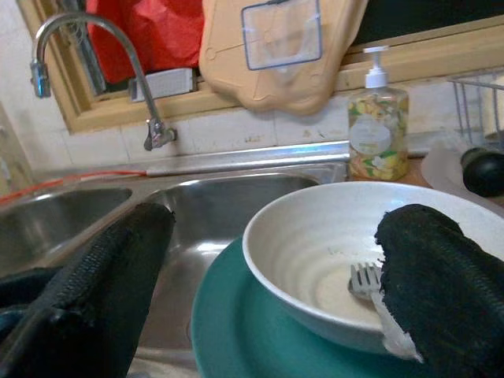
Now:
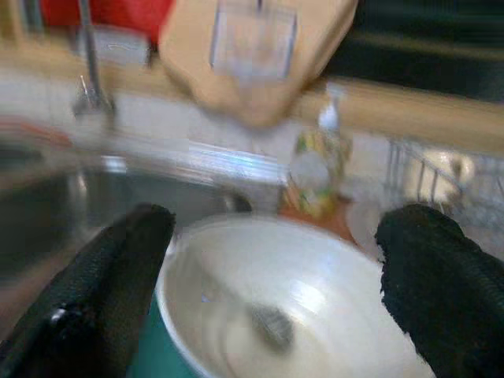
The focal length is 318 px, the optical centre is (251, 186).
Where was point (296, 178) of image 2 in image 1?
[358, 147]
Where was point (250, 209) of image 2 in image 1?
hidden
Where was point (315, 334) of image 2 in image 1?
hidden
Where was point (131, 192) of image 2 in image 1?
[208, 204]
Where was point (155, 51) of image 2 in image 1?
[198, 75]
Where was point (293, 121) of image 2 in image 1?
[341, 97]
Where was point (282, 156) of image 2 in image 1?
[340, 133]
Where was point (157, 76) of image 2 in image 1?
[206, 96]
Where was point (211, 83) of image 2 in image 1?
[253, 85]
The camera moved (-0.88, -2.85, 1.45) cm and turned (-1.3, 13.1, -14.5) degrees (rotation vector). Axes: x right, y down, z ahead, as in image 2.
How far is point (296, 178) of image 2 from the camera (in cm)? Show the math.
Same point in image 1: (358, 147)
Lens distortion: small
With the camera's turn undone = (358, 147) rotated by (1.3, -13.1, 14.5) degrees = (289, 160)
Shift in y = 160 − 178 = -18 px
Pixels from centre = 160 − 186 = -26 px
Depth = (focal length × move down − pixels from centre × move ahead) ÷ shift = (318 × (-2.85) − (-26) × 1.45) ÷ (-18) = (-906.3 − (-37.7)) ÷ (-18) = -868.6 ÷ (-18) = 48.3 cm
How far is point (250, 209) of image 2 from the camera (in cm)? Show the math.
Same point in image 1: hidden, so can't triangulate
Estimated depth ≈ 47.1 cm
